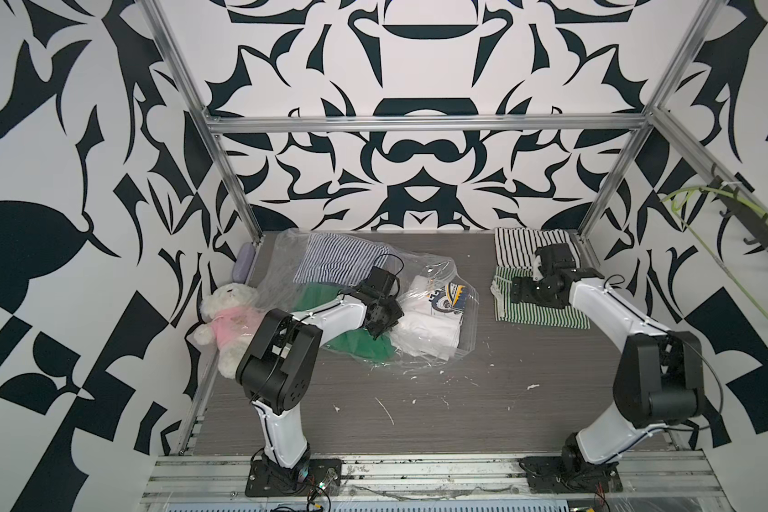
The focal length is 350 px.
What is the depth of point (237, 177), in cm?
108.7
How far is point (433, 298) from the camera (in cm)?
103.5
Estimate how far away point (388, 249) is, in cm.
112.9
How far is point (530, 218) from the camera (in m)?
1.239
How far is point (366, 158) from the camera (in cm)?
104.7
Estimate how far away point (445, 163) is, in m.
1.067
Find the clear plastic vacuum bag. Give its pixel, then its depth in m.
(440, 323), 0.977 m
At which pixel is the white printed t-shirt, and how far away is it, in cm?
(431, 322), 98.2 cm
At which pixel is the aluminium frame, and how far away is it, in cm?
(615, 498), 72.8 cm
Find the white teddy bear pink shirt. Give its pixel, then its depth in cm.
(230, 313), 91.8 cm
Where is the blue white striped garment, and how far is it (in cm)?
(326, 258), 105.7 cm
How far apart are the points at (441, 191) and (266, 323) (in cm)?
78.0
